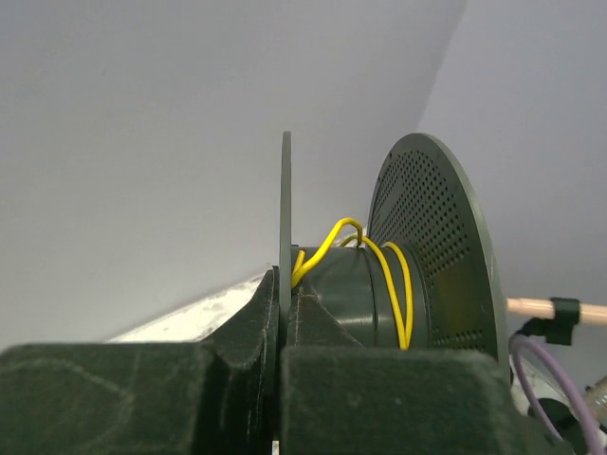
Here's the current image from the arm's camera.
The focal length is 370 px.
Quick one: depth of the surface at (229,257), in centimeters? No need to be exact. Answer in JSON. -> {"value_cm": 79}
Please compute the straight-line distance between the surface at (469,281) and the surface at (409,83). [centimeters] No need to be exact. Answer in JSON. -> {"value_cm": 77}
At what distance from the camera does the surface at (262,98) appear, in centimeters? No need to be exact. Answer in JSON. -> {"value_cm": 58}
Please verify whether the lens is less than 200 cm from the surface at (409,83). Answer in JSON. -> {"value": true}
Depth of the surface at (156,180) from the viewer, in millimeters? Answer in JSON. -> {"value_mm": 558}
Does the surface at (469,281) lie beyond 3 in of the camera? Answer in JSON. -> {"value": true}
